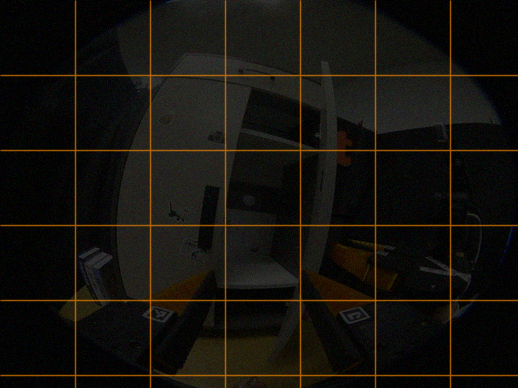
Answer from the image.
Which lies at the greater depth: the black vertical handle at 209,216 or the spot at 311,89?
the spot at 311,89
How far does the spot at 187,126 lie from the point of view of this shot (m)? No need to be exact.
~0.35 m
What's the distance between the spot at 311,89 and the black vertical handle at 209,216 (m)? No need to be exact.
~0.53 m
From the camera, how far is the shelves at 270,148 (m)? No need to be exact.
~0.52 m
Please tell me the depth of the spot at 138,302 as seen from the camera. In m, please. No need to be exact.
~0.06 m
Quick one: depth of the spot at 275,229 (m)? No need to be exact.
~0.73 m
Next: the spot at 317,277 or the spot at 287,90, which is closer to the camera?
the spot at 317,277
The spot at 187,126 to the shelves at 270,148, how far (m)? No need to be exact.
~0.26 m
